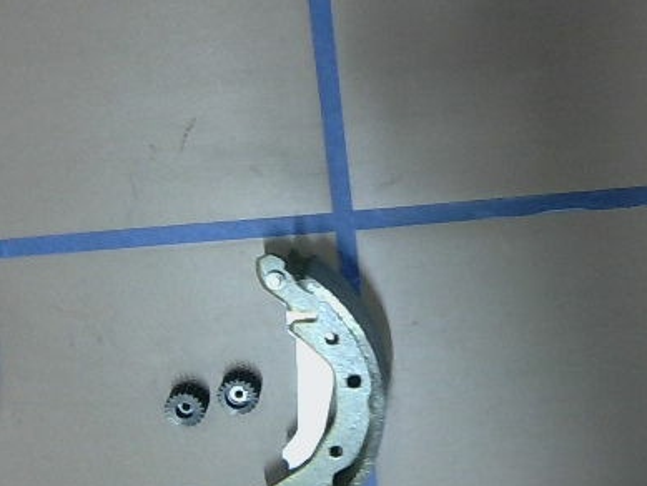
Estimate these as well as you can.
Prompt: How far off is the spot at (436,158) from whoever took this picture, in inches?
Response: I'd estimate 14 inches.

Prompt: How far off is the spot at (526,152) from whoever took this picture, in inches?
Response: I'd estimate 14 inches.

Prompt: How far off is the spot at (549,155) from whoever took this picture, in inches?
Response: I'd estimate 14 inches.

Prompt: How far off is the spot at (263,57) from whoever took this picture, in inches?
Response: I'd estimate 14 inches.

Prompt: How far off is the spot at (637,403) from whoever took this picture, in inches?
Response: I'd estimate 16 inches.

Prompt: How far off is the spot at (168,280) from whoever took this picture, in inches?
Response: I'd estimate 16 inches.

